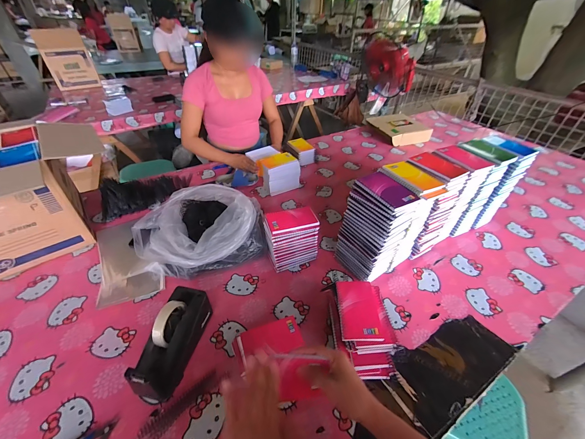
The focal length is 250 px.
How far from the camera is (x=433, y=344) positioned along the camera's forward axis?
0.61 m

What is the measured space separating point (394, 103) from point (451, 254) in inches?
74.84

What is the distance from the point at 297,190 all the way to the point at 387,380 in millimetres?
747

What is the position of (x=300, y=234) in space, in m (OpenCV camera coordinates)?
(0.022, 0.040, 0.702)

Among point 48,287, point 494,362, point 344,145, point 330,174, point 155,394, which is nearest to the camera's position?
point 155,394

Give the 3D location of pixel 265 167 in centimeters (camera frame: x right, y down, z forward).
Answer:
(-10.8, -20.9, 102.6)

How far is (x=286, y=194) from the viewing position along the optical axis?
107.4 centimetres

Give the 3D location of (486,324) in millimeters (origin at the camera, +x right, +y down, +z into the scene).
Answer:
(503, 272, 660)

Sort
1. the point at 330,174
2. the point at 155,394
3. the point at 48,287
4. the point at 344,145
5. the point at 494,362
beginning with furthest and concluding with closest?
the point at 344,145, the point at 330,174, the point at 48,287, the point at 494,362, the point at 155,394

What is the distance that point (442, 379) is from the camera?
1.812 ft

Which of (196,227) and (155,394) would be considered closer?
(155,394)

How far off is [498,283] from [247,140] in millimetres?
1172

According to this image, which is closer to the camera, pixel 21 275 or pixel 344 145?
pixel 21 275

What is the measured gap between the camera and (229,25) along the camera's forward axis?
102.0 centimetres

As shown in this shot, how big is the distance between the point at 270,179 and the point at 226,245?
0.43m

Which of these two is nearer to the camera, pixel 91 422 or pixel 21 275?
pixel 91 422

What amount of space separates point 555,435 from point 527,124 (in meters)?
1.74

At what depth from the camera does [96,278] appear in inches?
29.02

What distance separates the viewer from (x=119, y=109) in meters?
1.89

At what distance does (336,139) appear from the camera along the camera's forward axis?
1525 mm

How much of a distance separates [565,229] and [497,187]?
487 mm

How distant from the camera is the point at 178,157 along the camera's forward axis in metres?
2.41

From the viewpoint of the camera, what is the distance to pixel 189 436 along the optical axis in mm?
469
